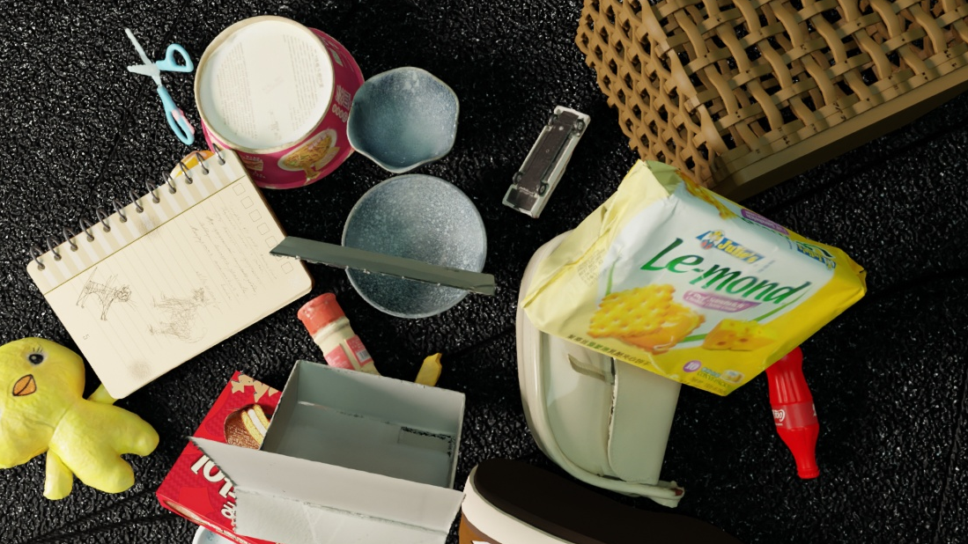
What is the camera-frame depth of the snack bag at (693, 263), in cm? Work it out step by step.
Edge pixels: (522, 305), (865, 274)
Physical size across the view ≈ 26.9 cm
Size in the image = √((865 − 522)² + (305 − 274)²) = 344 px
Focal length ≈ 810 px
Distance = focal length × physical size ÷ size in the image = 810 × 26.9 ÷ 344 = 63.3 cm
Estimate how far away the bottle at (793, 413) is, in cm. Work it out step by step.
Edge pixels: (781, 358), (810, 479)
Physical size across the view ≈ 11.4 cm
Size in the image = √((810 − 781)² + (479 − 358)²) = 124 px
Distance = focal length × physical size ÷ size in the image = 810 × 11.4 ÷ 124 = 74.5 cm
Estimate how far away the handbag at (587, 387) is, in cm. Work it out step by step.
Edge pixels: (522, 277), (681, 497)
Physical size across the view ≈ 24.2 cm
Size in the image = √((681 − 522)² + (497 − 277)²) = 271 px
Distance = focal length × physical size ÷ size in the image = 810 × 24.2 ÷ 271 = 72.3 cm
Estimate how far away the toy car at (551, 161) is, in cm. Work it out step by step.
Edge pixels: (574, 110), (518, 211)
Physical size across the view ≈ 11.4 cm
Size in the image = √((574 − 518)² + (211 − 110)²) = 115 px
Distance = focal length × physical size ÷ size in the image = 810 × 11.4 ÷ 115 = 80.3 cm
